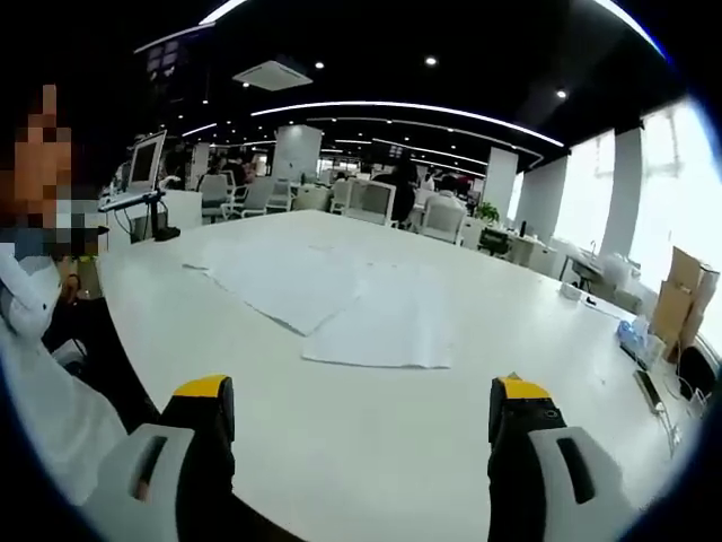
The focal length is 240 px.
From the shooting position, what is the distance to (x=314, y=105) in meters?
4.071

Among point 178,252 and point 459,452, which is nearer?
point 459,452

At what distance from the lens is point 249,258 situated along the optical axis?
1.790 ft

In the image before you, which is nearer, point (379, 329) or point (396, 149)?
point (379, 329)

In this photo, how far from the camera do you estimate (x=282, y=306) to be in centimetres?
37.8

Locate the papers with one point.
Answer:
[327,299]

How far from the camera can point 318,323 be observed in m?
0.354

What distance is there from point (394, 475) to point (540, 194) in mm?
6085

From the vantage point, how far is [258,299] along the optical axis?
15.03 inches

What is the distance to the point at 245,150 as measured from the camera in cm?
494.8

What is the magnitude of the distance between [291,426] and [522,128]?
454.9 cm

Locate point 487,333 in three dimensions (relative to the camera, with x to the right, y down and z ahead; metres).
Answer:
(0.237, 0.112, 0.392)

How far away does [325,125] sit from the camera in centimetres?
539.4

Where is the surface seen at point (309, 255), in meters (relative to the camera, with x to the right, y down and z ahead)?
(-0.138, -0.049, 0.621)

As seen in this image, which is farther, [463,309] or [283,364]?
[463,309]

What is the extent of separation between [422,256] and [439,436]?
0.640 meters

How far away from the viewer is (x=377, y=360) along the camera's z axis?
0.297m

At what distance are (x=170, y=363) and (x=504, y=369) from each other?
46.7 cm
